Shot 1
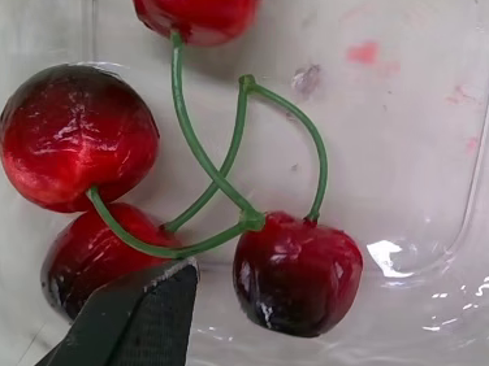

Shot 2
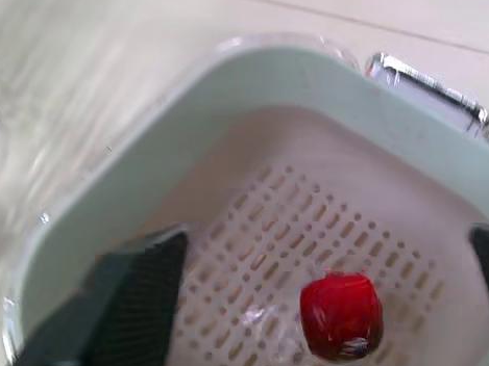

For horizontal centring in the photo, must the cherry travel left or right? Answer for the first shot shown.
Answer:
Right.
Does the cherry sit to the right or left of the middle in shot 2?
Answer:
Right.
